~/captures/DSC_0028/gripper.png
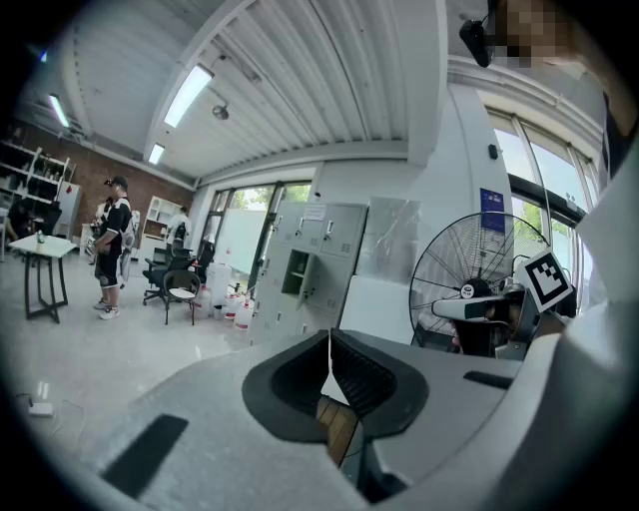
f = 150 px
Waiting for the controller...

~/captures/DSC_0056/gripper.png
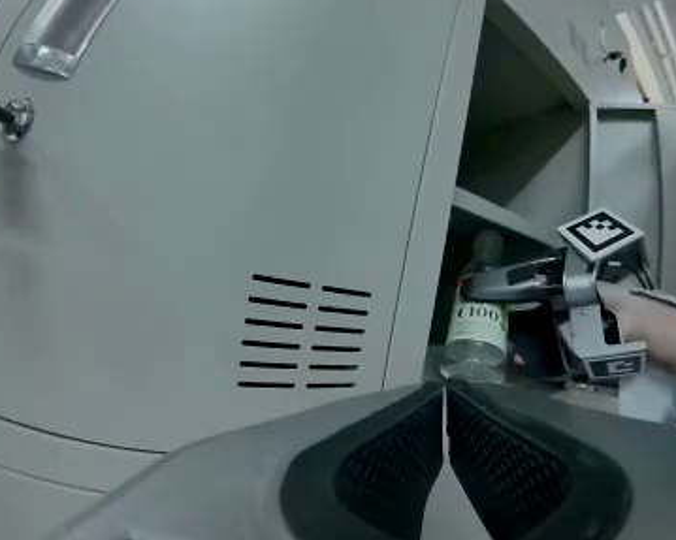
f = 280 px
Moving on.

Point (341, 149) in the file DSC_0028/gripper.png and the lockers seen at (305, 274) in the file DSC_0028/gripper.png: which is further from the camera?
Point (341, 149) in the file DSC_0028/gripper.png.

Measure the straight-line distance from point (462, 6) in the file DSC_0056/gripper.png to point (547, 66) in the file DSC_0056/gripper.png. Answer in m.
Roughly 0.17 m.

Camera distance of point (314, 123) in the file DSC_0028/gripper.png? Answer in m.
Roughly 1.50 m.

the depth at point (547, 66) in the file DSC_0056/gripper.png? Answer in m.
Roughly 0.24 m.

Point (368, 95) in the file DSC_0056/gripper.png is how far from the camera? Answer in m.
Roughly 0.16 m.

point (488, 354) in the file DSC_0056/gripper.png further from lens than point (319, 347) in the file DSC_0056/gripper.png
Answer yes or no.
Yes.

